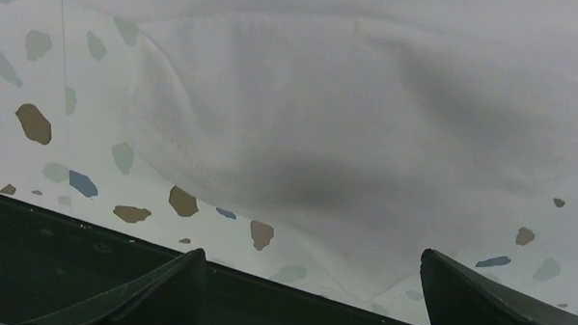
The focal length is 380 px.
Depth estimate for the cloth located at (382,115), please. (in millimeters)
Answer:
148
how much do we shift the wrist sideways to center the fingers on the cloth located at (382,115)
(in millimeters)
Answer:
right by 27
